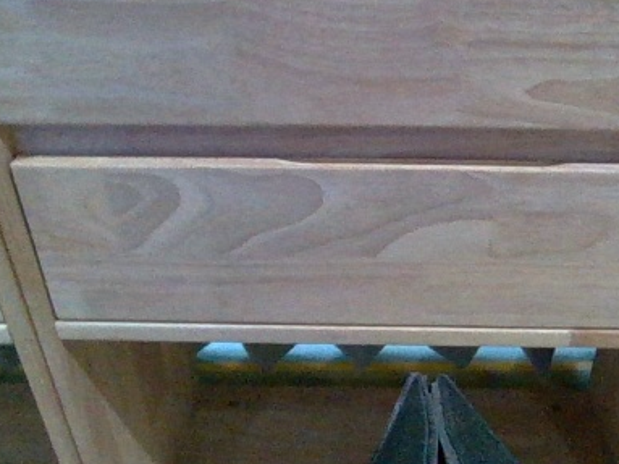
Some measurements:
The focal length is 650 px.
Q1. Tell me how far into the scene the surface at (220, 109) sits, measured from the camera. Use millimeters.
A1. 416

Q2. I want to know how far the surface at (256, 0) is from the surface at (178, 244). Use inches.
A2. 7.2

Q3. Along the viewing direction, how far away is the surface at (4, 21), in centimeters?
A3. 40.2

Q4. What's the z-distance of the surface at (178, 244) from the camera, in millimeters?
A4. 475

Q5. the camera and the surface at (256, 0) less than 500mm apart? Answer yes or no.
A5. Yes

